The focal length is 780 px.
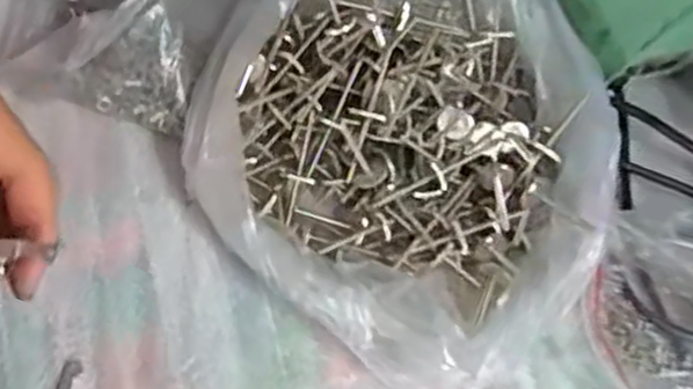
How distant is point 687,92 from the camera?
1.407 feet

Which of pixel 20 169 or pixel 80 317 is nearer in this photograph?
pixel 20 169

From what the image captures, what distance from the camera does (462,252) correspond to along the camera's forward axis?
0.35 m

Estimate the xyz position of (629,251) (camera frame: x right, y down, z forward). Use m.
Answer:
(0.121, 0.025, 0.384)

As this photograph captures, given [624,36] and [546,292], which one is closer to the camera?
[546,292]

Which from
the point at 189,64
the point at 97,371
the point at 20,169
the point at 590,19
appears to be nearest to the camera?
the point at 20,169

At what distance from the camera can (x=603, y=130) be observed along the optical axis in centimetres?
35.4

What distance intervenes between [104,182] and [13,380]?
0.10 m

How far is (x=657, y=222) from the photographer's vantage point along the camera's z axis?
0.39 metres

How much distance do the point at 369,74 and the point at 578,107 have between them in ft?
0.29

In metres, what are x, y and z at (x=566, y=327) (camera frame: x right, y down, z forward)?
(0.090, 0.057, 0.367)

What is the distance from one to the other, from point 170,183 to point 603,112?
0.19 meters

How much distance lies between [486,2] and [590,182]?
0.313ft

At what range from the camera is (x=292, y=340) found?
13.54 inches

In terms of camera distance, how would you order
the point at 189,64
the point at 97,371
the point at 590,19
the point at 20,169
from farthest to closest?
the point at 590,19 → the point at 189,64 → the point at 97,371 → the point at 20,169

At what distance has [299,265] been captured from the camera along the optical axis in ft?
1.09

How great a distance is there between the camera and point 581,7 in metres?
0.40

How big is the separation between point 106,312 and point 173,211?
0.181 ft

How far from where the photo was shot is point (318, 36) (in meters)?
0.37

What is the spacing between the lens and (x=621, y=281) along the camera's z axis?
1.241 ft

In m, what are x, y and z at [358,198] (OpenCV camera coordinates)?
(0.003, 0.002, 0.362)

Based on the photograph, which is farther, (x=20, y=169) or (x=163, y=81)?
(x=163, y=81)

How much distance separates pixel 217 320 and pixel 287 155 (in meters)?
0.08
